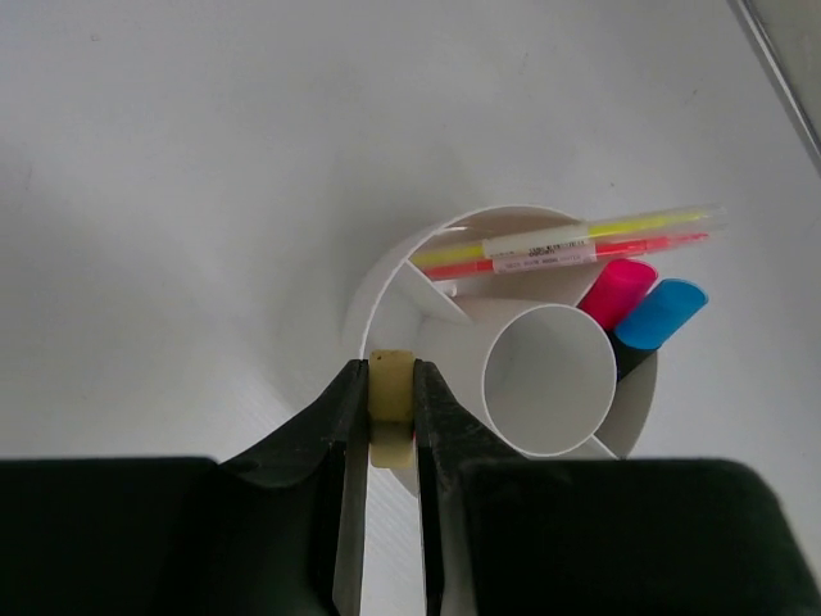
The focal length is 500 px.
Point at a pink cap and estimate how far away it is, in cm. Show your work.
Location: (625, 281)
Edge pixels: (600, 274), (636, 305)
Size in the image = √((636 − 600)² + (305 − 274)²) = 48 px
Physical size ≈ 2.1 cm
Depth = focal length × physical size / size in the image = 500 × 2.1 / 48 = 21.9 cm
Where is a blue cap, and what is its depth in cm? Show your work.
Location: (674, 300)
Edge pixels: (630, 345), (692, 284)
Size in the image = √((692 − 630)² + (345 − 284)²) = 87 px
Physical size ≈ 3.7 cm
Depth = focal length × physical size / size in the image = 500 × 3.7 / 87 = 21.3 cm
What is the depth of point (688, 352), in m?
0.36
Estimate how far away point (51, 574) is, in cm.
3.0
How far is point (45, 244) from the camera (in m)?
0.25
